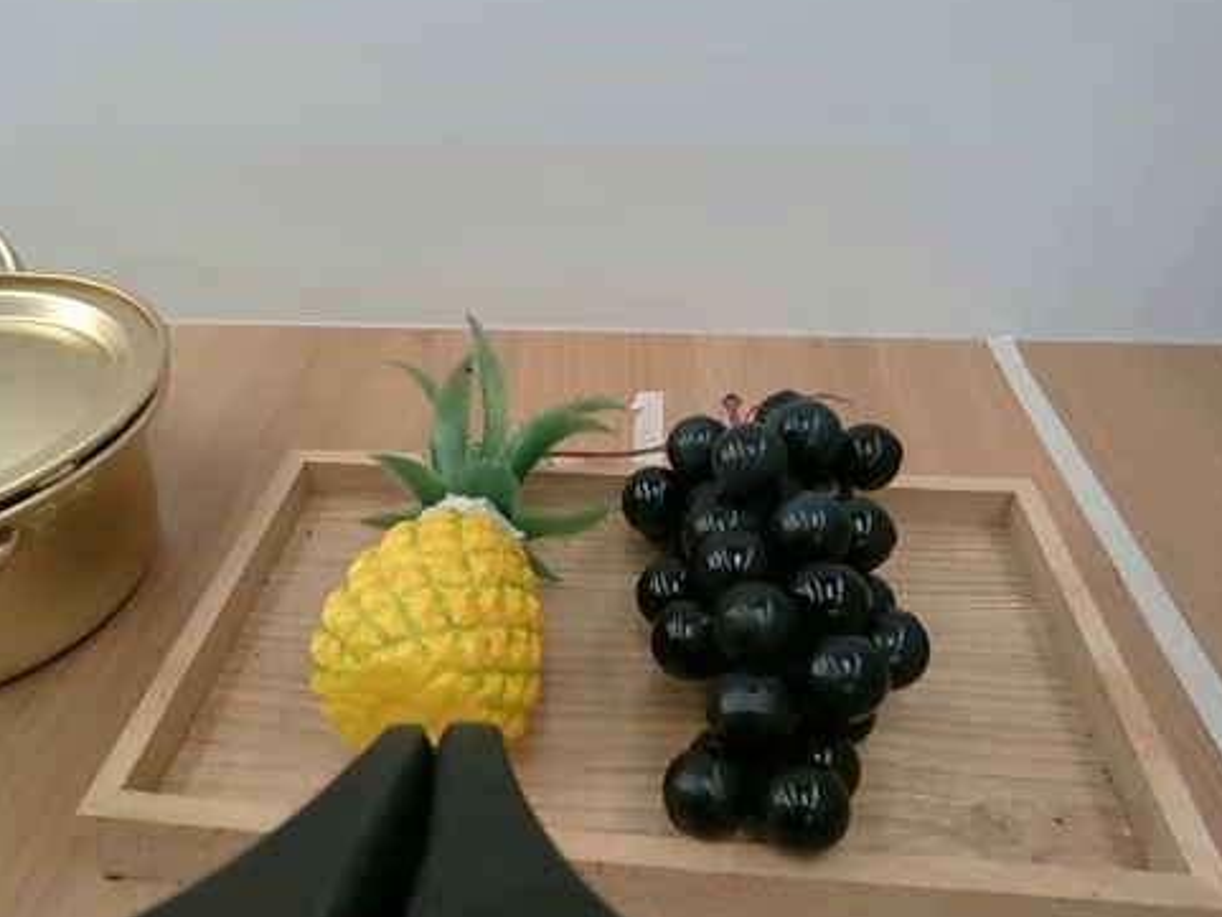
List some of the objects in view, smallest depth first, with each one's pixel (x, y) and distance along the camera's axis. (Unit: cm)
1. yellow toy pineapple: [438, 626], 22.4 cm
2. black grape bunch: [765, 588], 23.4 cm

